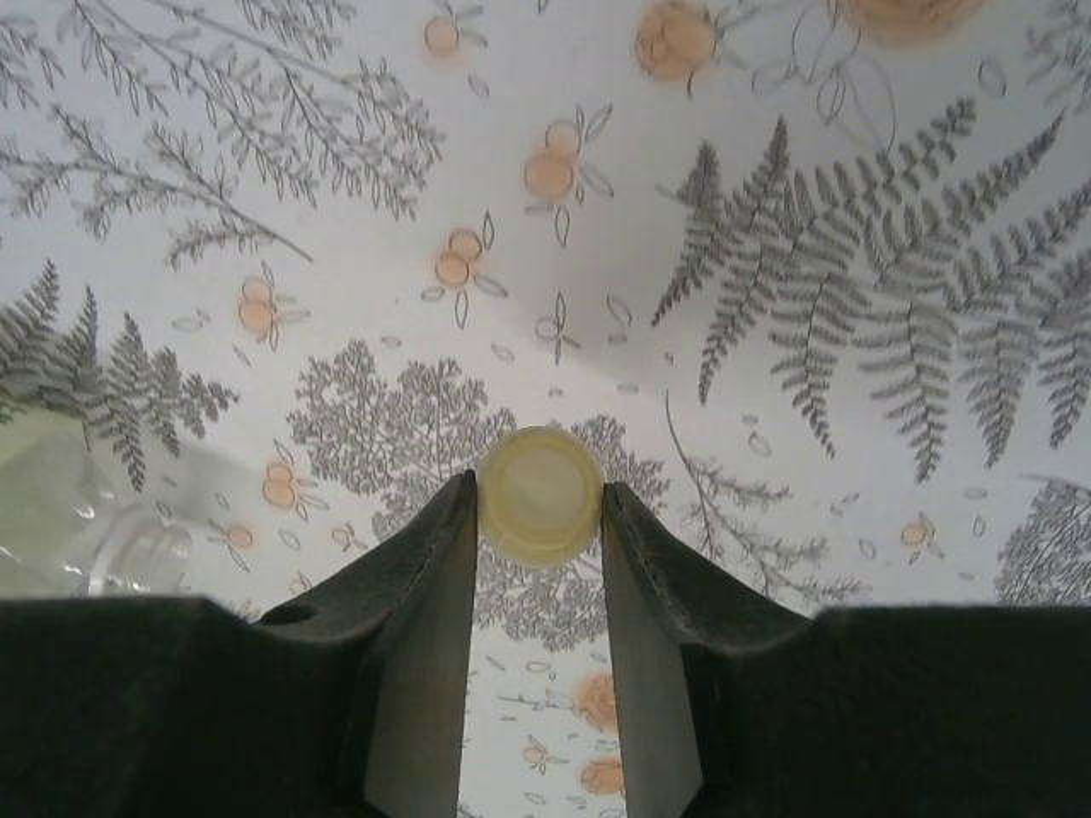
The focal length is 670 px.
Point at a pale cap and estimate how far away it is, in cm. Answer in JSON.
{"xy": [541, 491], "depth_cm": 14.9}
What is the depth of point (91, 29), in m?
0.172
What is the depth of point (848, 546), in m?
0.213
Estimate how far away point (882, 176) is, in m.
0.172
